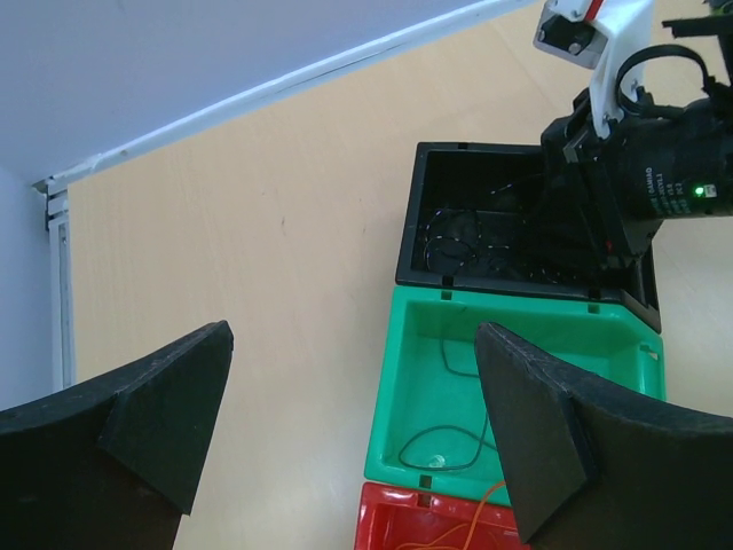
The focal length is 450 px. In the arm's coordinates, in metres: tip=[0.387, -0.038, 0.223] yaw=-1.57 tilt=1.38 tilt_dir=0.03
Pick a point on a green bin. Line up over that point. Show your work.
Green bin: at (431, 395)
Where the gripper would land: (410, 432)
Offset right in the picture ≈ 0.017 m
Offset up in the picture ≈ 0.026 m
Picture right, in the arm's axes = (cos(yaw), sin(yaw)) = (cos(-1.57), sin(-1.57)) = (0.001, -1.000)
Picture up, in the arm's axes = (-sin(yaw), cos(yaw)) = (1.000, 0.001)
Move = offset right × picture right + offset up × picture up = 0.017 × (0.001, -1.000) + 0.026 × (1.000, 0.001) = (0.026, -0.017) m
New position = tip + move = (0.387, -0.038) + (0.026, -0.017) = (0.413, -0.055) m
Distance to move = √(0.026² + (-0.017)²) = 0.031 m
Lined up already (within 0.02 m)? 0.031 ≥ 0.02, so no
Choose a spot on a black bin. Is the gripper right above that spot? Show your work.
Black bin: at (474, 191)
Where the gripper would land: (410, 432)
Offset right in the picture ≈ 0.066 m
Offset up in the picture ≈ 0.184 m
Picture right, in the arm's axes = (cos(yaw), sin(yaw)) = (cos(-1.57), sin(-1.57)) = (0.001, -1.000)
Picture up, in the arm's axes = (-sin(yaw), cos(yaw)) = (1.000, 0.001)
Move = offset right × picture right + offset up × picture up = 0.066 × (0.001, -1.000) + 0.184 × (1.000, 0.001) = (0.184, -0.066) m
New position = tip + move = (0.387, -0.038) + (0.184, -0.066) = (0.571, -0.104) m
Distance to move = √(0.184² + (-0.066)²) = 0.195 m
Lined up (within 0.02 m)? 0.195 ≥ 0.02, so no
